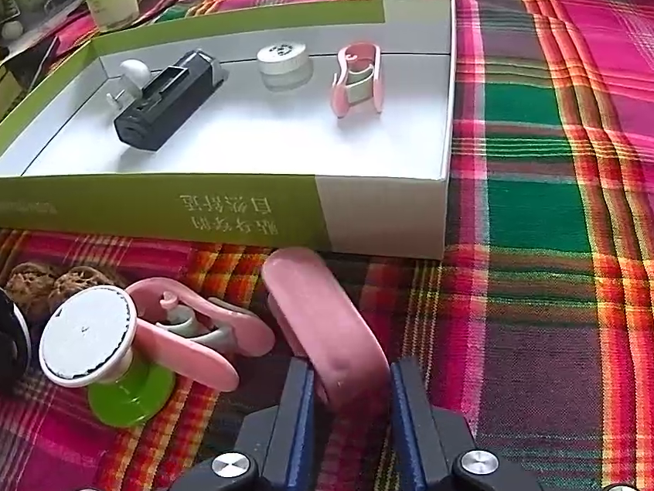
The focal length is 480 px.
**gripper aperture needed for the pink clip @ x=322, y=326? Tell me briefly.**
About 0.020 m, judging by the image.

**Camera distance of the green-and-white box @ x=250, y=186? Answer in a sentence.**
Its depth is about 0.146 m.

